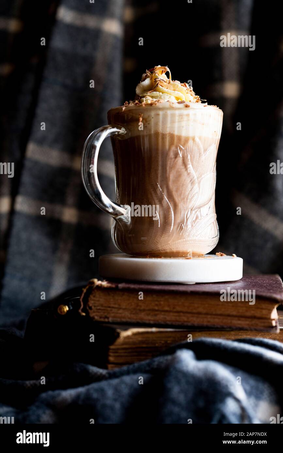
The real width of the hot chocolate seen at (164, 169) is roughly 0.091m.
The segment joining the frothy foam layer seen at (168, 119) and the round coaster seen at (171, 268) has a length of 0.104m.
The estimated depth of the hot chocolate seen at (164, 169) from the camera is 0.542m.
